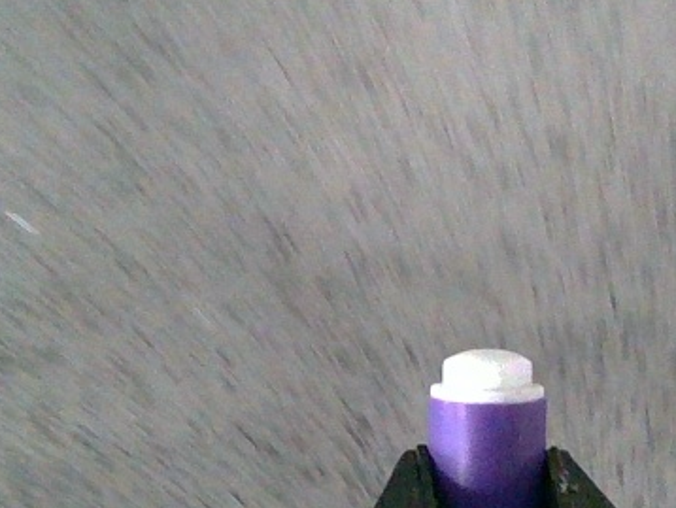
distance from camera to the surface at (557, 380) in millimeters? Approximately 154 mm.
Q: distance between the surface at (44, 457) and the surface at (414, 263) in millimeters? Straight line: 92 mm.
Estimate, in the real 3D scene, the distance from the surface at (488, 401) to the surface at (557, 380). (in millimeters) Best guess: 73 mm.
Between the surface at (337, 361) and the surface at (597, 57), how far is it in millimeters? Somewhere around 93 mm.
